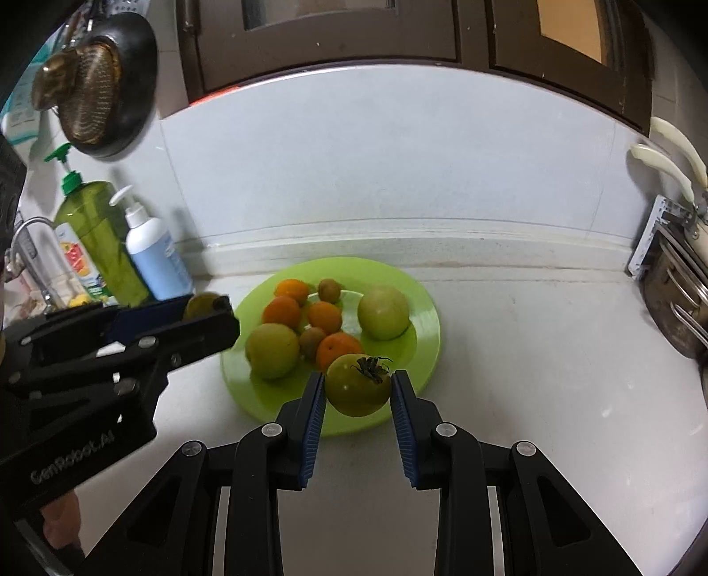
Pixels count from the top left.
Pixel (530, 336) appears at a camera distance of 0.251 meters.
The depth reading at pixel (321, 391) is 0.107 meters.
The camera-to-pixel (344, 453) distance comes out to 0.191 meters.
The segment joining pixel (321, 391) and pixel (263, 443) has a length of 0.039 meters.
